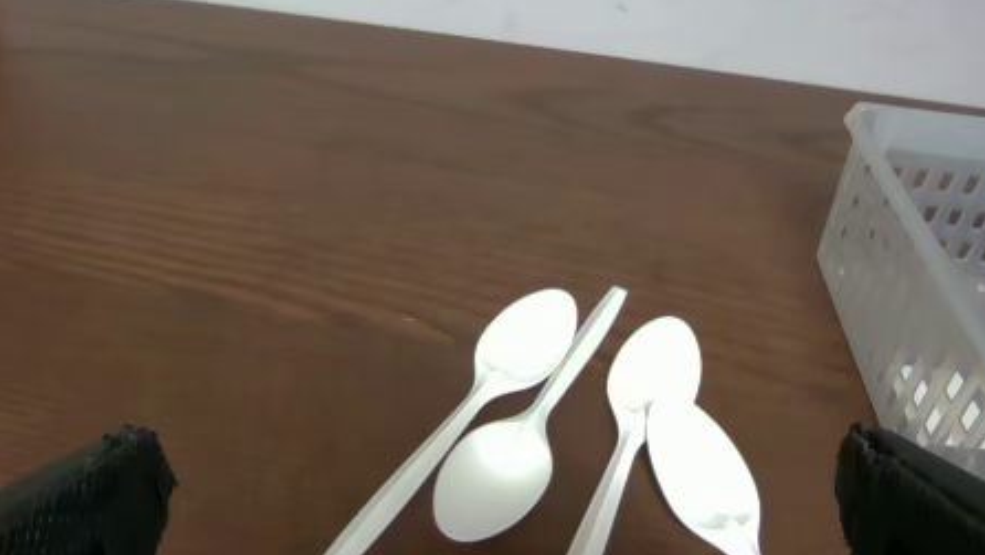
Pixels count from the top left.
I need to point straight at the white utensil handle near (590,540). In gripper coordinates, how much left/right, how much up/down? Right by 0.035 metres / down by 0.146 metres
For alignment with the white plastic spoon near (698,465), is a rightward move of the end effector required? Yep
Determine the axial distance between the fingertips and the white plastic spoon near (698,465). 0.135 metres
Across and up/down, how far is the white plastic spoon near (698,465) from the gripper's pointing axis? Right by 0.080 metres / down by 0.137 metres
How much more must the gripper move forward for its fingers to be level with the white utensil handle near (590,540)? 0.108 metres
